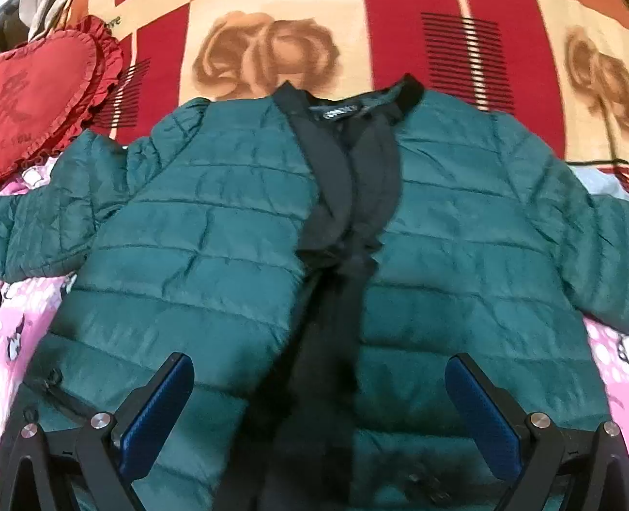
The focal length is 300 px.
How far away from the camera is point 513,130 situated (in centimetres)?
24.8

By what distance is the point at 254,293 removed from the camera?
0.630ft

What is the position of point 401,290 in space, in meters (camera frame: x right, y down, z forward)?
(0.057, 0.023, 0.191)

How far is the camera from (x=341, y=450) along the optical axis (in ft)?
0.412

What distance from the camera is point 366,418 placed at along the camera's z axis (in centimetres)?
13.7

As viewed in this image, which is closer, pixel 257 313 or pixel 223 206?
pixel 257 313

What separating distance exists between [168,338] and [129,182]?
0.605ft

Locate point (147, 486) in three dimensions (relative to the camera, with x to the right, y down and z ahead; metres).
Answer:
(-0.089, 0.120, 0.103)

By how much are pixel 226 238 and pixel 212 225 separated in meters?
0.019

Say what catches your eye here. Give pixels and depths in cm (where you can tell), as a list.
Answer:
- dark green quilted jacket [225,237]: 22.4 cm
- black placket [341,217]: 22.4 cm
- red heart-shaped cushion [22,105]

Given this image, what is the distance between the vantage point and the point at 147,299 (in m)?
0.187

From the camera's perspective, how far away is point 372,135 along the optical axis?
257 mm

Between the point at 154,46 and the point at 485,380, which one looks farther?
the point at 154,46

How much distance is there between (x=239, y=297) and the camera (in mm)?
189

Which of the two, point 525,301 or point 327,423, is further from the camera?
point 525,301

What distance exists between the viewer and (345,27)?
299 millimetres

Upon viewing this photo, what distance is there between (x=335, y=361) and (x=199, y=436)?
0.280 ft

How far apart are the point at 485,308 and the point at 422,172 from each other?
13.2 cm
